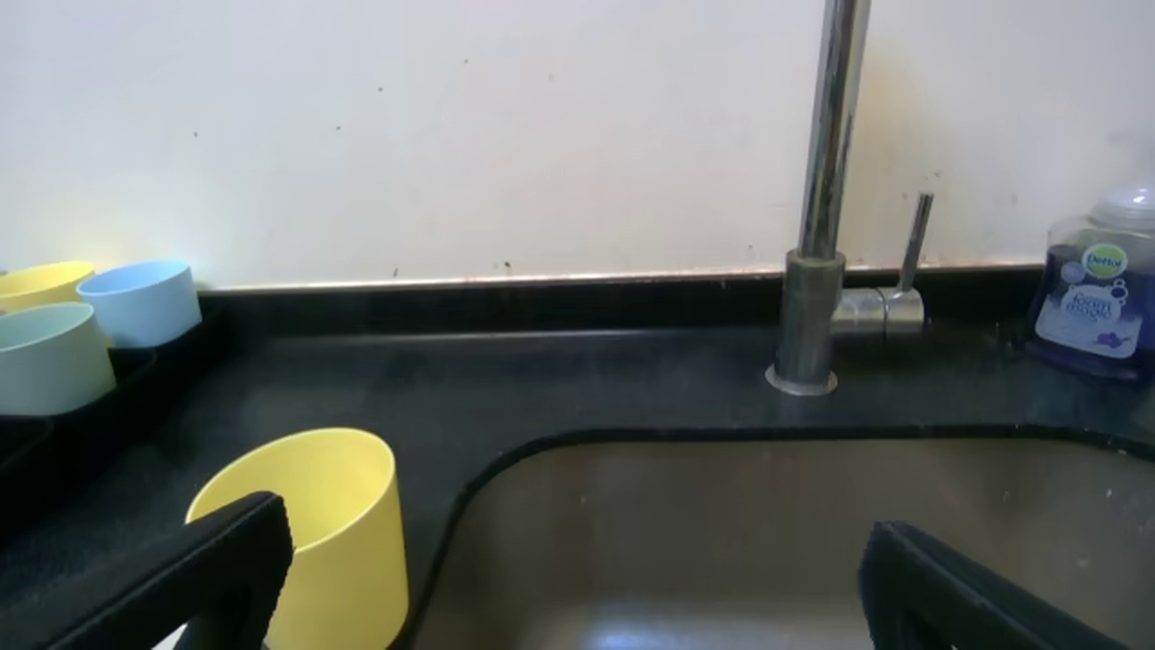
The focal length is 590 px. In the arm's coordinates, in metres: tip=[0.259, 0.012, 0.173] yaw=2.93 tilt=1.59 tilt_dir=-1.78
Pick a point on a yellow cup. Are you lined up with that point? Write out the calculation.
Yellow cup: pixel (311, 524)
Spot straight below the gripper: below the image
Offset right in the image ≈ -0.137 m
Offset up in the image ≈ 0.128 m
Image right, in the arm's axes = (cos(yaw), sin(yaw)) = (cos(2.93), sin(2.93)) = (-0.978, 0.210)
Image up, in the arm's axes = (-sin(yaw), cos(yaw)) = (-0.210, -0.978)
Move = offset right * image right + offset up * image up = -0.137 * (-0.978, 0.210) + 0.128 * (-0.210, -0.978) = (0.107, -0.154) m
Goal = tip + move = (0.259, 0.012) + (0.107, -0.154) = (0.366, -0.142) m
Length of the move = sqrt(0.107^2 + (-0.154)^2) = 0.188 m
Lined up (within 0.02 m)? 0.188 >= 0.02, so no
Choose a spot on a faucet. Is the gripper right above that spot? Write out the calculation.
Faucet: pixel (822, 199)
Spot straight below the gripper: below the image
Offset right in the image ≈ 0.144 m
Offset up in the image ≈ 0.295 m
Image right, in the arm's axes = (cos(yaw), sin(yaw)) = (cos(2.93), sin(2.93)) = (-0.978, 0.210)
Image up, in the arm's axes = (-sin(yaw), cos(yaw)) = (-0.210, -0.978)
Move = offset right * image right + offset up * image up = 0.144 * (-0.978, 0.210) + 0.295 * (-0.210, -0.978) = (-0.203, -0.258) m
Goal = tip + move = (0.259, 0.012) + (-0.203, -0.258) = (0.056, -0.246) m
Length of the move = sqrt((-0.203)^2 + (-0.258)^2) = 0.328 m
Lined up (within 0.02 m)? 0.328 >= 0.02, so no
